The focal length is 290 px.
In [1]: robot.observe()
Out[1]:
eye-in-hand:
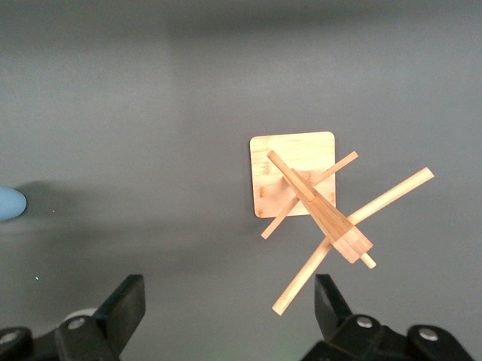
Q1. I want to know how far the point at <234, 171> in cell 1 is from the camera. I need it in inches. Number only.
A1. 22.6

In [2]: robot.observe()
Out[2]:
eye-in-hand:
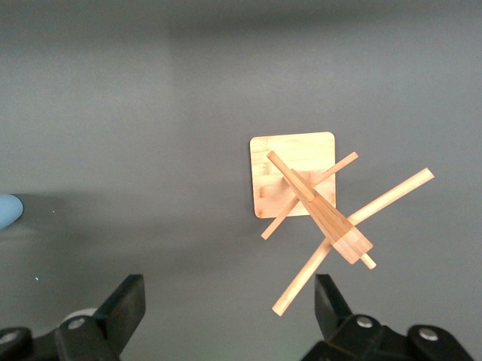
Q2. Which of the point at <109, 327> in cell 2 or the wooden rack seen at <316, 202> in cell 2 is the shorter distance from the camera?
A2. point at <109, 327> in cell 2

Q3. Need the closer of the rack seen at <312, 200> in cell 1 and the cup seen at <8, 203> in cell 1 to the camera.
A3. rack

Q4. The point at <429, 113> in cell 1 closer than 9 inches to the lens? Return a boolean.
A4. false

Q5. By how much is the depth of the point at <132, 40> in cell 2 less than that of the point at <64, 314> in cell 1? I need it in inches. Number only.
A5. 3.9

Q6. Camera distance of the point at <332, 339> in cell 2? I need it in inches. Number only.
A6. 3.7

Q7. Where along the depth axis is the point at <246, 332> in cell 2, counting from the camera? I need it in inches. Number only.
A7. 25.1

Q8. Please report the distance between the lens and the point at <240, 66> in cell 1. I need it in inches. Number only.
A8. 21.2

